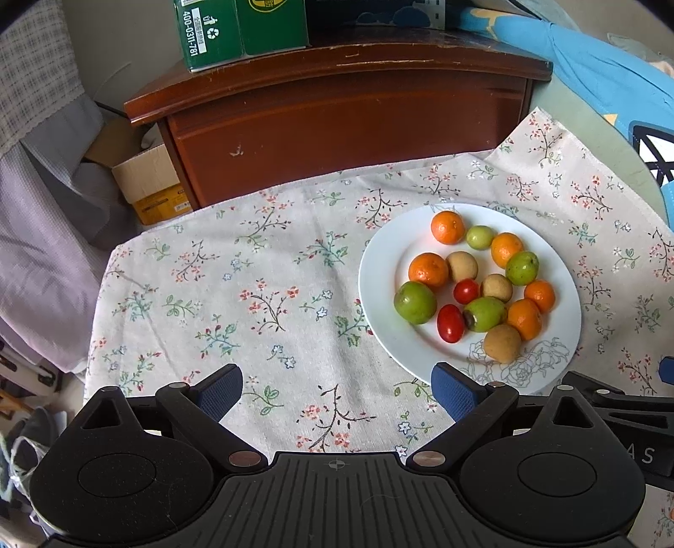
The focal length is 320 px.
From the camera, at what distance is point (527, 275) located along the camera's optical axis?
217 millimetres

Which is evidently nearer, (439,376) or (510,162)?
(439,376)

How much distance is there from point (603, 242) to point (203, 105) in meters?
0.45

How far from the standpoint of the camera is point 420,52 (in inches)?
9.24

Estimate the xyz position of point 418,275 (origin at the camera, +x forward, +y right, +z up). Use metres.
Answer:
(0.236, 0.062, 0.012)

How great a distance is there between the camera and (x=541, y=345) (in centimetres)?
20.9

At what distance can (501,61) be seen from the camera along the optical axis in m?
0.25

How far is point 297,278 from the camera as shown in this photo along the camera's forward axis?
27.7cm

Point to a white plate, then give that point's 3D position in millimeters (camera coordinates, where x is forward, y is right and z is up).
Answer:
(381,269), at (262, 36, 18)

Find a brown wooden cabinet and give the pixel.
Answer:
(337, 118)

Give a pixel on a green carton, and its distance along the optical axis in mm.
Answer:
[239,30], 190 mm

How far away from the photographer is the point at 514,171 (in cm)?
35.5

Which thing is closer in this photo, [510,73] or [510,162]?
[510,73]

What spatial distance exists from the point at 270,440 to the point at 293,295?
121 millimetres

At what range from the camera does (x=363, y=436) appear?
0.20 meters

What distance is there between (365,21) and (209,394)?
0.56 meters

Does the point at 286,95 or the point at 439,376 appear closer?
the point at 439,376

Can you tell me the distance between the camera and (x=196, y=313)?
0.26 m

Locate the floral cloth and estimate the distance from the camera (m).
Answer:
(252, 295), 0.273 m

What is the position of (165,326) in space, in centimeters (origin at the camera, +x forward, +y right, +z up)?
(25.7, -15.9, -3.2)

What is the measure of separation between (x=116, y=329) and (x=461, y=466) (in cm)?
31.7
